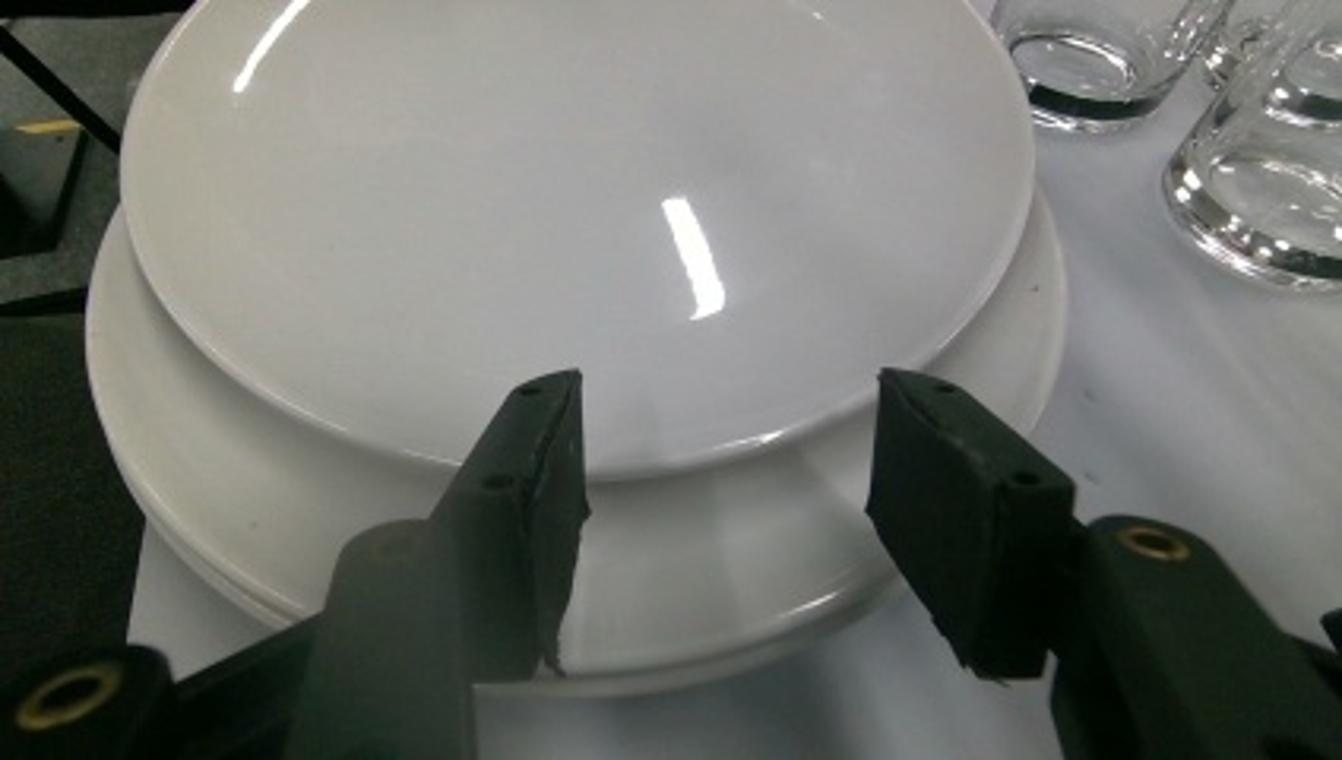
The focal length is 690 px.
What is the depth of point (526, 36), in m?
0.184
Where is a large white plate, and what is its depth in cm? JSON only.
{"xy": [682, 197], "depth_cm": 16.0}
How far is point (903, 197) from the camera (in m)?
0.149
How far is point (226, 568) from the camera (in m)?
0.088
